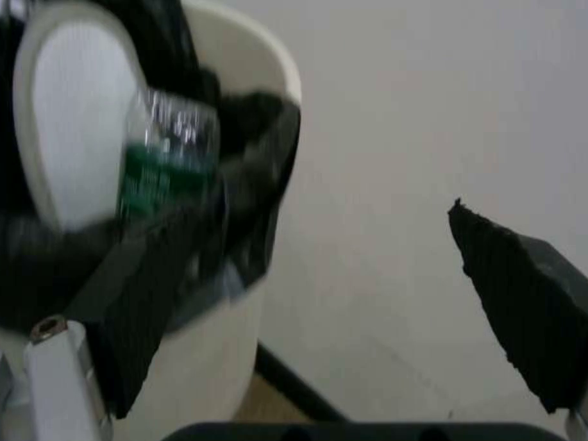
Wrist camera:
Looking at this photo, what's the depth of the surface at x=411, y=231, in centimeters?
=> 44.7
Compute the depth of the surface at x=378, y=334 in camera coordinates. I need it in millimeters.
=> 520
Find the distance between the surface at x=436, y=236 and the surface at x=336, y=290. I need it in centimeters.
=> 18.1
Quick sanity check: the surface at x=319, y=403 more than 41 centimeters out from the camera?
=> yes
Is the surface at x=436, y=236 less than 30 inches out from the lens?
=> yes
